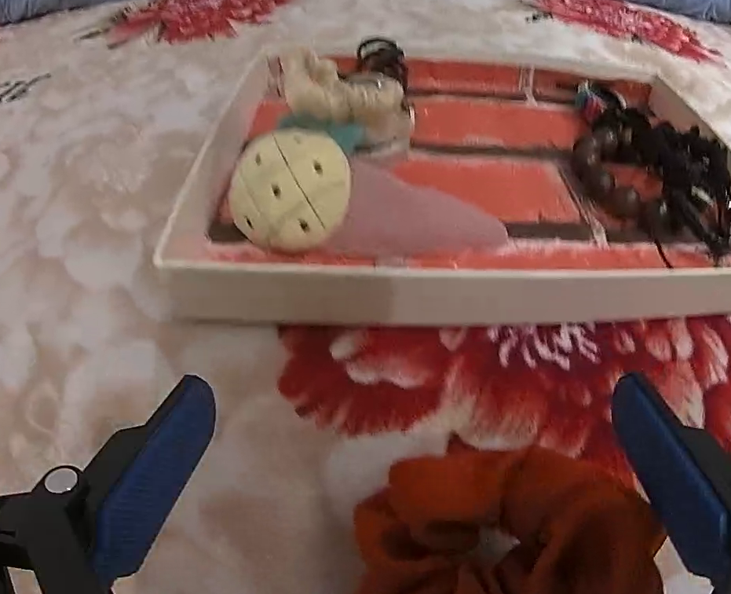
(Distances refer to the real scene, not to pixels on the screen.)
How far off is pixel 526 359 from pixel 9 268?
273 millimetres

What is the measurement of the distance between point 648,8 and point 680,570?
80.3cm

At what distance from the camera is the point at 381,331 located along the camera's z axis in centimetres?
20.4

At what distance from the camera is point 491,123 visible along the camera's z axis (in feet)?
1.014

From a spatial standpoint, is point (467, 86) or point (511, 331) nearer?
point (511, 331)

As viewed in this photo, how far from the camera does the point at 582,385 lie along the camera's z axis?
18.4cm

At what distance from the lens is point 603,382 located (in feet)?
0.603

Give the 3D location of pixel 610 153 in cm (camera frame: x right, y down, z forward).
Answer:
(15.8, -9.1, 27.6)

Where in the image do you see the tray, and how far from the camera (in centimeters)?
[474,290], 18.0 centimeters

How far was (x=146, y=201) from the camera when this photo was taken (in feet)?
0.844

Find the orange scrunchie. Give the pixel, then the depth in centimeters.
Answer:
(509, 577), 10.7 centimeters

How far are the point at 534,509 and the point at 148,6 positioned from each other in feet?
2.410

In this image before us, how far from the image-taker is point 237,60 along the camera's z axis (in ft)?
1.291

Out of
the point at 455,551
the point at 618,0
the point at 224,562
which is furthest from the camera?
the point at 618,0

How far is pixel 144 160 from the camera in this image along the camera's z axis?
0.285 metres

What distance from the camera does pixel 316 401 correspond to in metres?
0.182

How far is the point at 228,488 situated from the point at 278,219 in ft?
0.360

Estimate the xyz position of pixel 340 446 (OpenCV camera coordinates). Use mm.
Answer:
(-10, 54, 170)

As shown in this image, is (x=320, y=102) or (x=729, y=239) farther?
(x=729, y=239)
